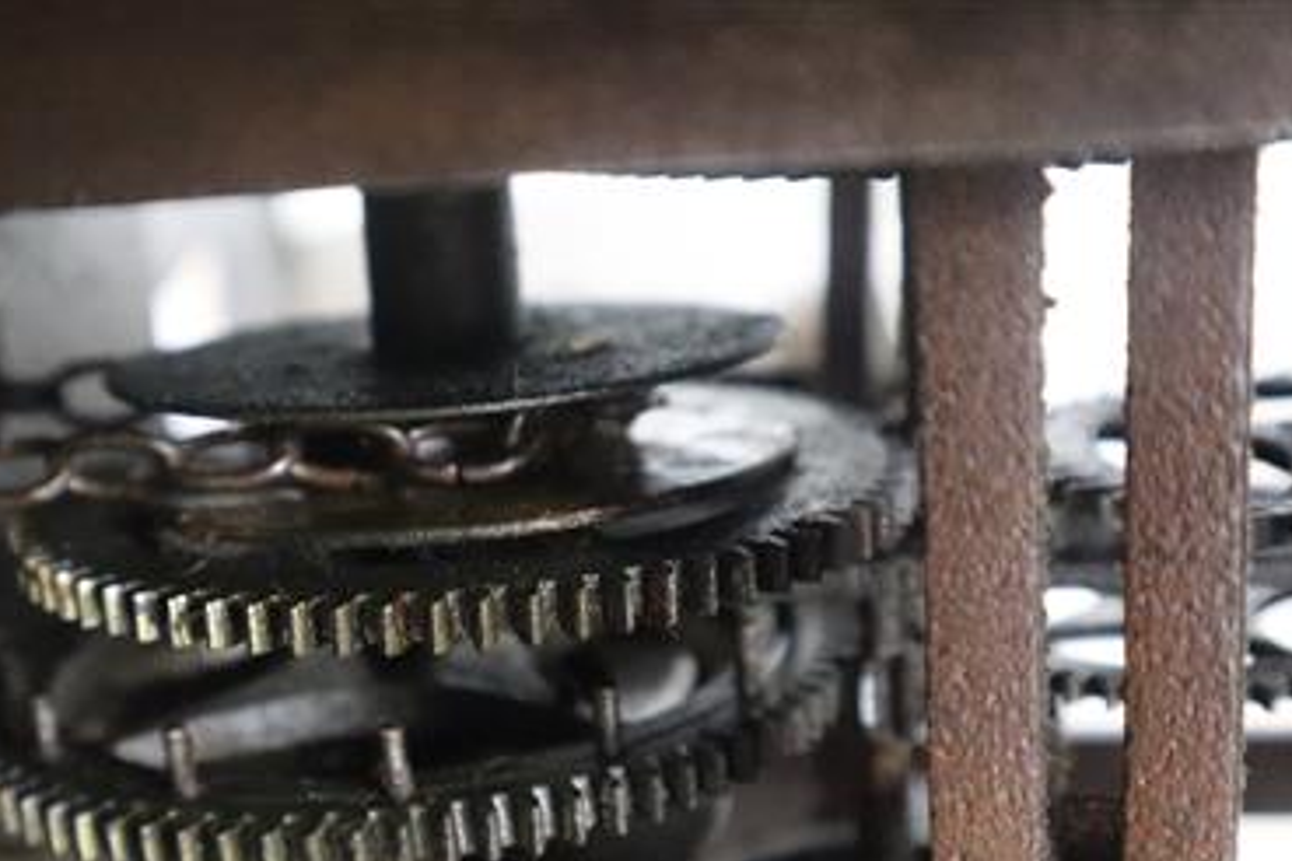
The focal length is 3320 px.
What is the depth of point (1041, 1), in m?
0.22
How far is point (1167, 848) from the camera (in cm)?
24.2
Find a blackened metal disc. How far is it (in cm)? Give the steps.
Location: (449, 390)
Endpoints: (113, 390), (772, 341)
Span in pixels = √((772 - 113)² + (390 - 341)²) = 661 px
True span ≈ 5.8 cm
Distance from the camera = focal length · true span / span in pixels = 3320 · 5.8 / 661 = 29.1 cm
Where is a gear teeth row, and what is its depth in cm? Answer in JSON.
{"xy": [372, 831], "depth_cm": 27.1}
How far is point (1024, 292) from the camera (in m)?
0.23
